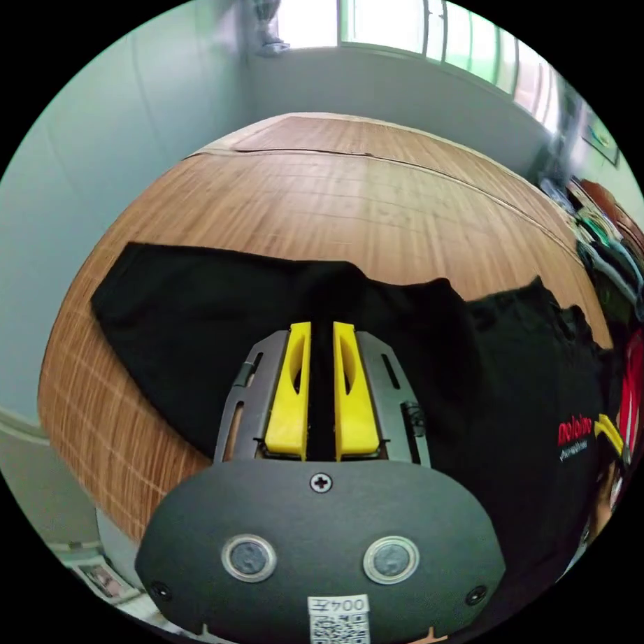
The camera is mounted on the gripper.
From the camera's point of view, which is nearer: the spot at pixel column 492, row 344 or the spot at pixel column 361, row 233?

The spot at pixel column 492, row 344.

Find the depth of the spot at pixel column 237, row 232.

Around 32.7 cm.

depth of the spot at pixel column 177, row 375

Around 19.5 cm.

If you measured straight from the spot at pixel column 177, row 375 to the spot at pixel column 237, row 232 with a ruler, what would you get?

Around 26.5 cm.

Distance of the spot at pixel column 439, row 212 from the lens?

Around 36.7 cm.

